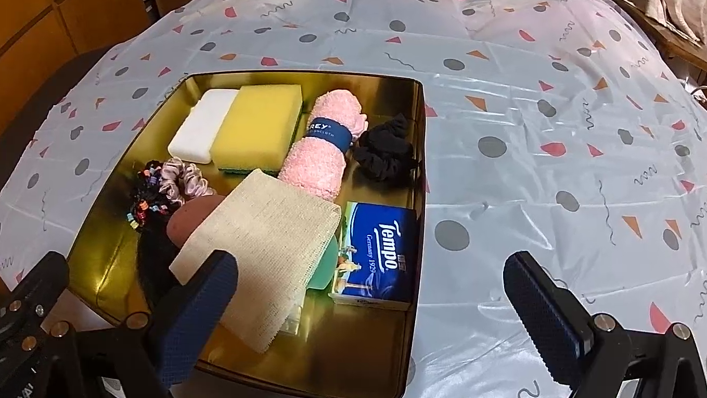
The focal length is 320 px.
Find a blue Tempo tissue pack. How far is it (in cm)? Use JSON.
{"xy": [381, 253], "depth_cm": 20.8}
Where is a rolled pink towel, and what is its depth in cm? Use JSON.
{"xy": [323, 144], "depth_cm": 25.9}
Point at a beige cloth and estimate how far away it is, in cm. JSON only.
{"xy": [264, 253], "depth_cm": 18.0}
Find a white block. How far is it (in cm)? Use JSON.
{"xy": [200, 125], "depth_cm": 30.3}
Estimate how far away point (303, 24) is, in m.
0.518
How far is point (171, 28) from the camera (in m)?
0.554
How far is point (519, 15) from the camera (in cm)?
58.6
